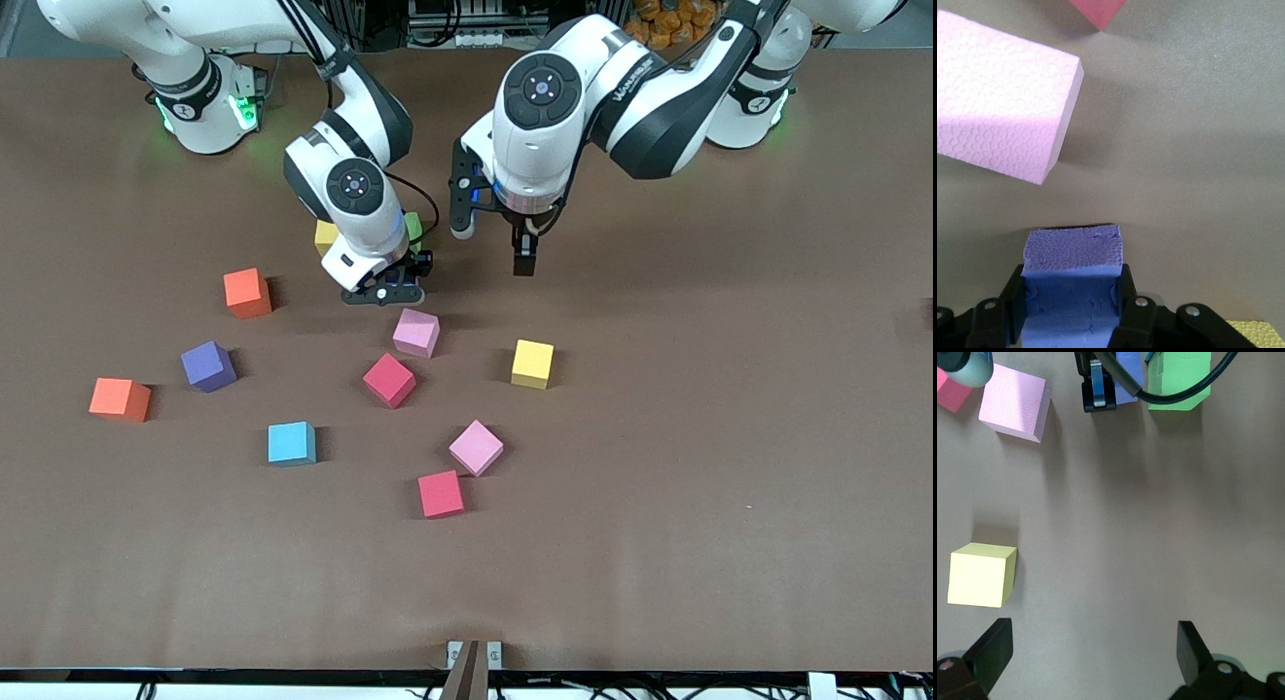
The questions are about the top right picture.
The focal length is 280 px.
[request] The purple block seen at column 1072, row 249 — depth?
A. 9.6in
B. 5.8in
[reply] B
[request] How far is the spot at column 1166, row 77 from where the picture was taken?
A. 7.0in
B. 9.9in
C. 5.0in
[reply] A
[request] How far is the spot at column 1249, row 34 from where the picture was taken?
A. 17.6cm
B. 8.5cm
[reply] A
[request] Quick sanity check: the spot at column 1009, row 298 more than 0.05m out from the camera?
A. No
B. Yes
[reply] B
